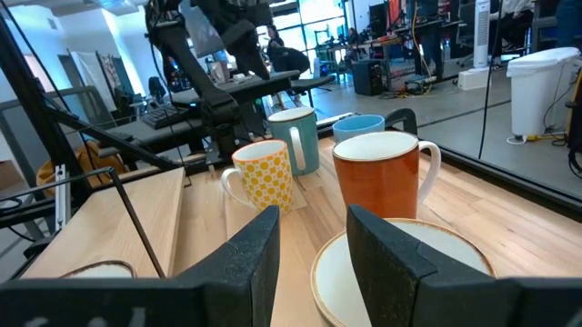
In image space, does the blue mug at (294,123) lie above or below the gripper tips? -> above
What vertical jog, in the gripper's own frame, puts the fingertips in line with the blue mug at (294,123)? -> down 0.065 m
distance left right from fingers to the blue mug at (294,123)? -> left 0.007 m
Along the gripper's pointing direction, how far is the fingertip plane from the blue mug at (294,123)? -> roughly 0.444 m
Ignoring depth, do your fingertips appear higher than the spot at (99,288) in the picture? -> yes
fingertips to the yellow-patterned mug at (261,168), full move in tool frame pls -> left 0.054 m, down 0.097 m and forward 0.296 m
